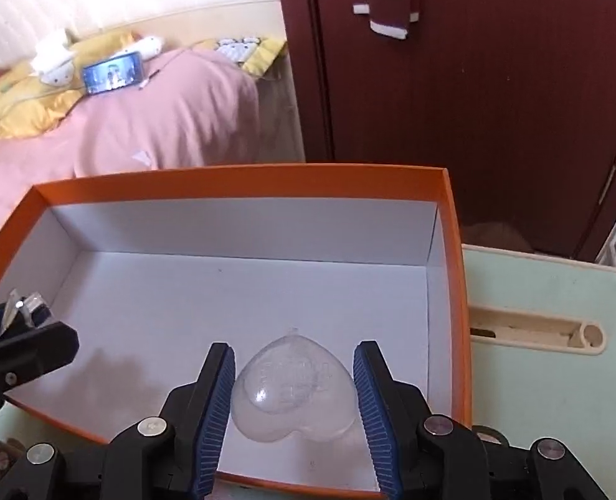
how far away is pixel (176, 117) from the camera in this shot 0.536 m
So which is further, pixel (360, 247) or pixel (392, 161)? pixel (392, 161)
If I'm looking through this camera, how far away is pixel (304, 260)? 0.210 m
Can you estimate how far pixel (392, 161) is from pixel (304, 260)? 0.713 m
How far into the scene is pixel (216, 234), counting from the camera? 0.204 m
